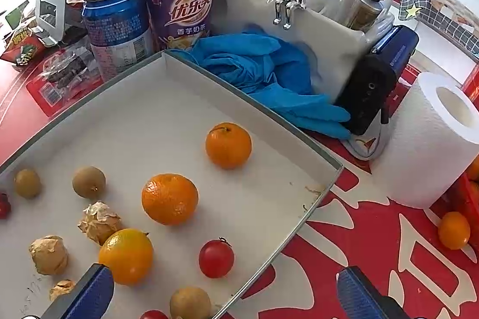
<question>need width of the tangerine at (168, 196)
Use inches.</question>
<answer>1.5 inches</answer>
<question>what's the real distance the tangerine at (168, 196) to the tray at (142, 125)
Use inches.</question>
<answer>4.0 inches</answer>
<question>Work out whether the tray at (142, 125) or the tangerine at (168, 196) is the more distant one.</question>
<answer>the tray</answer>
